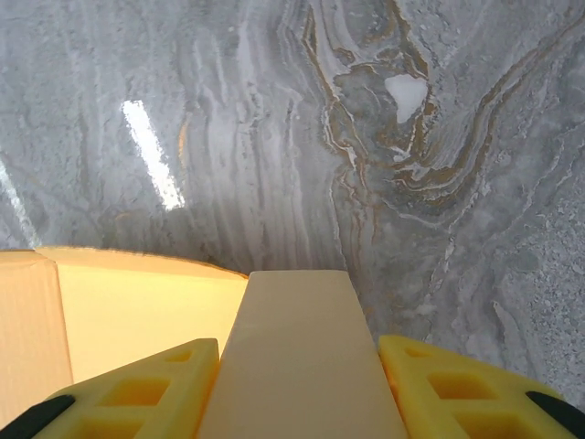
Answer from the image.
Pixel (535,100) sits 158 millimeters from the camera.
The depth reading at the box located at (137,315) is 168 millimeters.
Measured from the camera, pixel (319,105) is 171 millimeters away.
